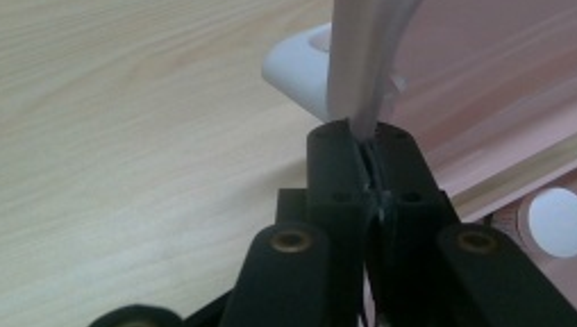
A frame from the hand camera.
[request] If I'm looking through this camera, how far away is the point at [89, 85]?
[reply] about 33.3 cm
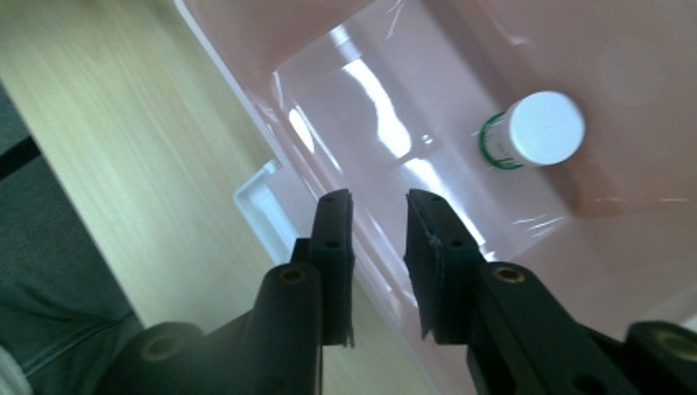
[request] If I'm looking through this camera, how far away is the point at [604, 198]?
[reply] about 23.3 cm
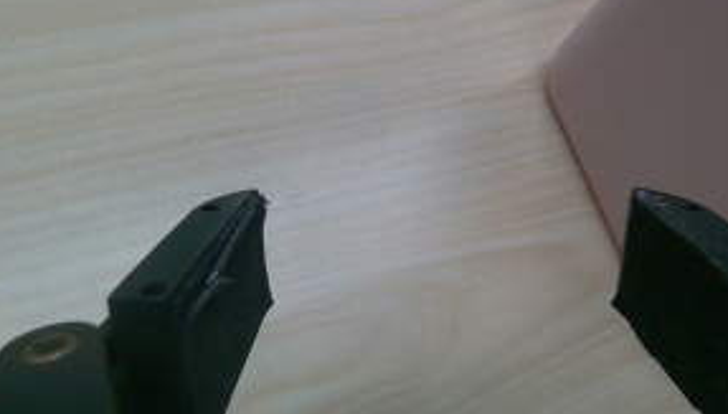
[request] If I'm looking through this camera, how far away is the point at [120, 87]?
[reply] about 19.2 cm
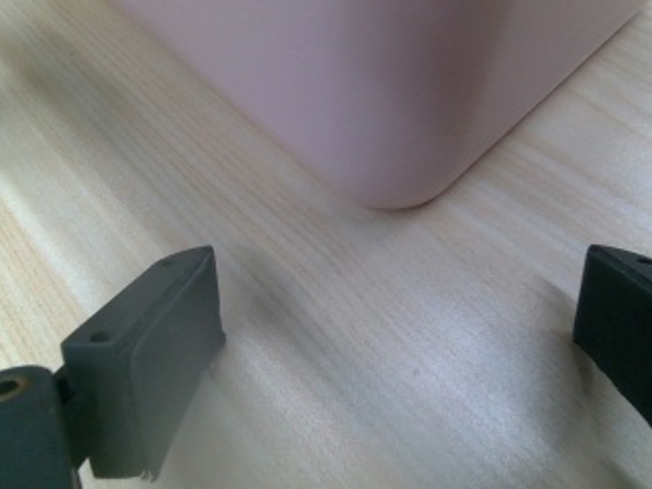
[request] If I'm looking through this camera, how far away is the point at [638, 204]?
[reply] about 11.4 cm
